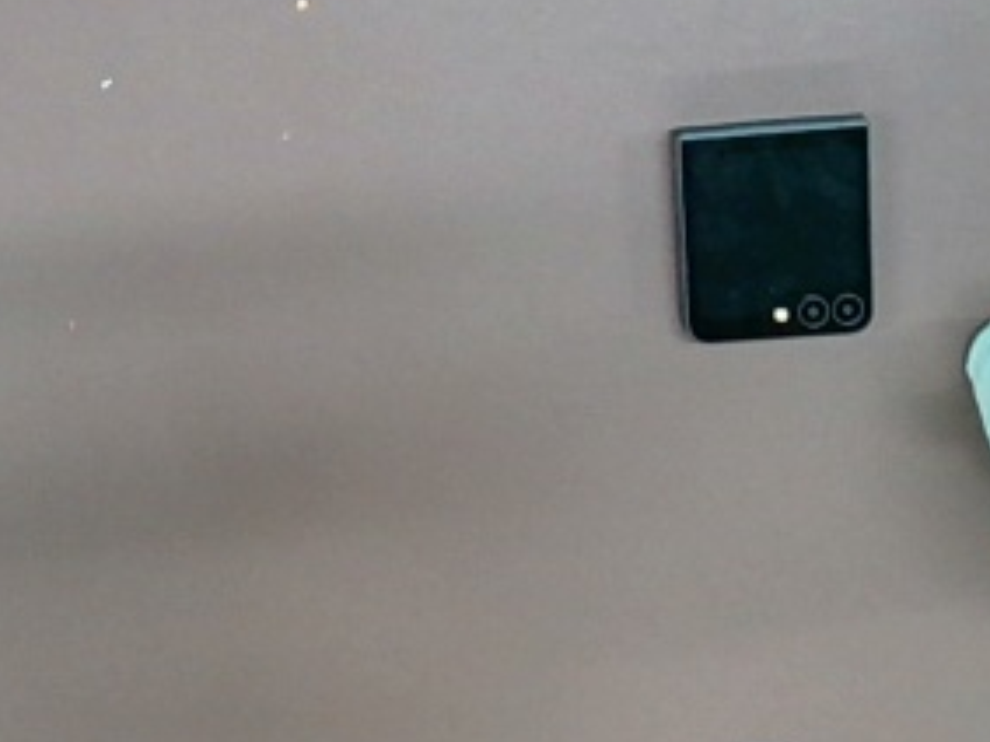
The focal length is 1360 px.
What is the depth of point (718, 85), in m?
0.518
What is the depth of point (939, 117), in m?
0.516
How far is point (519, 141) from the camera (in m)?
0.526
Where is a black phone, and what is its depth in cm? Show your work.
Position in the image: (778, 253)
Endpoints: (769, 119), (781, 336)
Span in the image = sqrt((781 - 769)^2 + (336 - 119)^2) = 217 px
Physical span ≈ 8.4 cm
Depth = focal length * physical span / span in the image = 1360 * 8.4 / 217 = 52.6 cm
